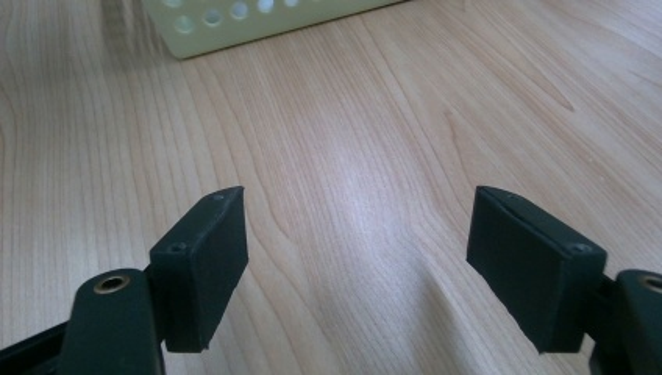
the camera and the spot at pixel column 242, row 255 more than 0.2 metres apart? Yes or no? no
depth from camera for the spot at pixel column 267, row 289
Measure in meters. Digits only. 0.130
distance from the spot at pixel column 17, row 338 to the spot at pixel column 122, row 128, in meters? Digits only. 0.099
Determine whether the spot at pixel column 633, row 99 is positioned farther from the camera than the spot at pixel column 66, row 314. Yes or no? yes
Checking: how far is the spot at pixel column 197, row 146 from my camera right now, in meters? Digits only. 0.166
